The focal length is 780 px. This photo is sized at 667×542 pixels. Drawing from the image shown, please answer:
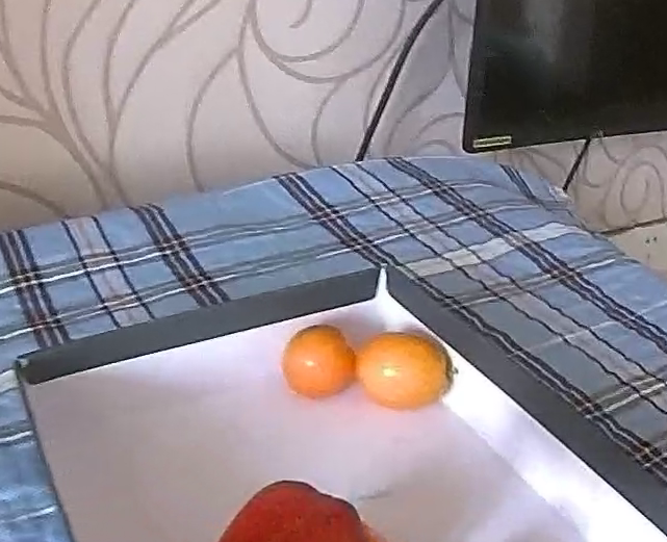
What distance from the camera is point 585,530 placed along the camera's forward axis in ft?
0.86

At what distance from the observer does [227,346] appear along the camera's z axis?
1.086 feet

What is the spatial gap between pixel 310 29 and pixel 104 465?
0.45 m

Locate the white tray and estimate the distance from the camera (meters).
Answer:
(145, 433), 0.303 meters

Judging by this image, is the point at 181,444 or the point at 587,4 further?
the point at 587,4

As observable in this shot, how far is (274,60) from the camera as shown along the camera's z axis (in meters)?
0.63

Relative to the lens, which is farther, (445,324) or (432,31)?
(432,31)

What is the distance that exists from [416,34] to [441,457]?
479 millimetres

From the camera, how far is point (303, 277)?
43.4 cm

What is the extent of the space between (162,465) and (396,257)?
21.1 centimetres

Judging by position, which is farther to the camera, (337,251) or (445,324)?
(337,251)

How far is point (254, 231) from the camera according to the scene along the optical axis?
46.8 cm

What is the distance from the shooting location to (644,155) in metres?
0.93

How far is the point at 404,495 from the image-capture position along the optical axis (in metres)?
0.28

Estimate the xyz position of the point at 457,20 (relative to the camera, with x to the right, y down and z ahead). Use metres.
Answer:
(0.116, -0.238, 0.702)

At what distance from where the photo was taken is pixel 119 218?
455 millimetres

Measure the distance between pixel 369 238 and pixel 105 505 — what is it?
25.5cm

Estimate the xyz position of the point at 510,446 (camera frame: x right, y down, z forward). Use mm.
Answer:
(71, 68, 297)
